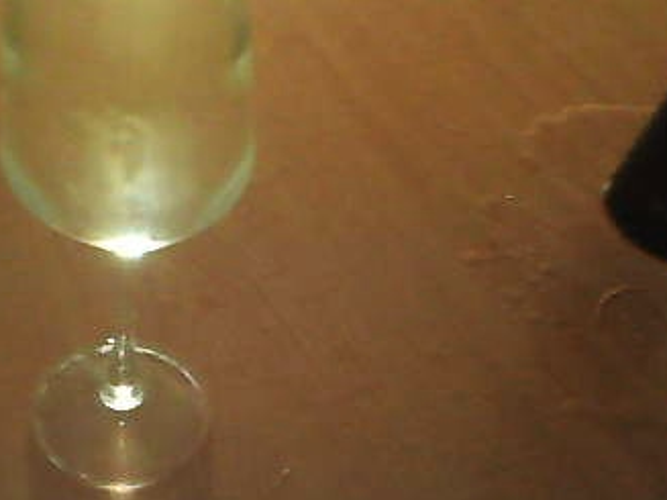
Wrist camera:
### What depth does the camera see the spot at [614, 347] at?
Approx. 0.447m

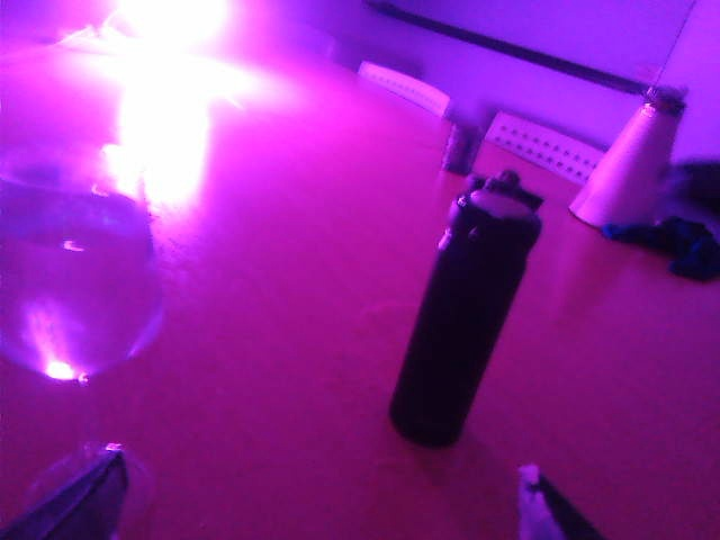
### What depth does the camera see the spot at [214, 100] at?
Approx. 1.184m

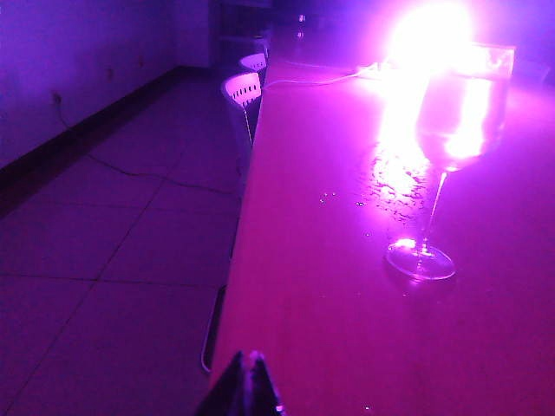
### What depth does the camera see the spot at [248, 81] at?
Approx. 1.079m

